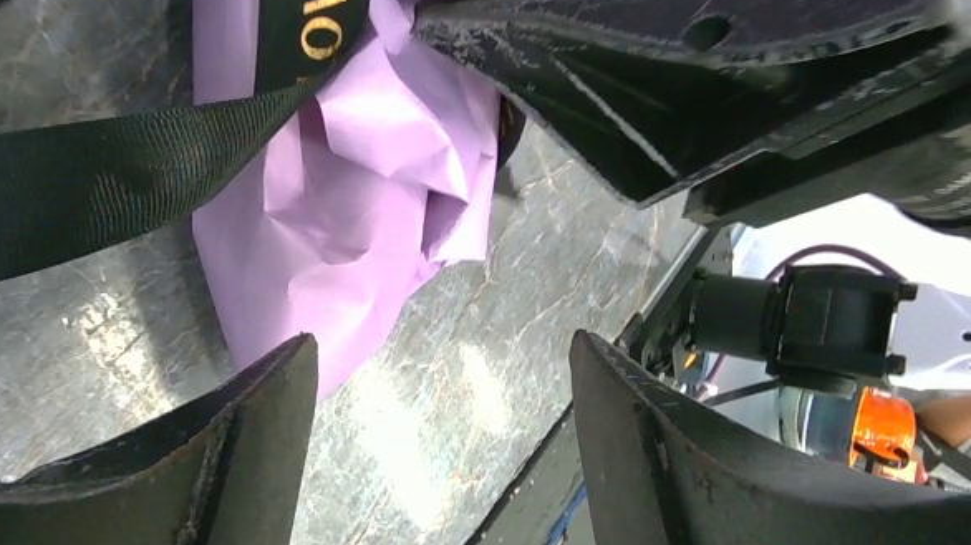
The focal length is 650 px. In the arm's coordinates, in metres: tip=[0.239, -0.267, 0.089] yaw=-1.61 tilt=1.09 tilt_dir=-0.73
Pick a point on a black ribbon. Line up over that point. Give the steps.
Black ribbon: at (7, 204)
Spot straight below the gripper: (328, 326)
Offset right in the image ≈ -0.073 m
Offset up in the image ≈ 0.035 m
Image right, in the arm's axes = (cos(yaw), sin(yaw)) = (cos(-1.61), sin(-1.61)) = (-0.039, -0.999)
Image up, in the arm's axes = (-sin(yaw), cos(yaw)) = (0.999, -0.039)
Move = offset right × image right + offset up × image up = -0.073 × (-0.039, -0.999) + 0.035 × (0.999, -0.039) = (0.038, 0.072) m
New position = tip + move = (0.239, -0.267) + (0.038, 0.072) = (0.277, -0.195) m
Distance to move = √(0.038² + 0.072²) = 0.081 m
Lined up to begin with (within 0.02 m)? 0.081 ≥ 0.02, so no
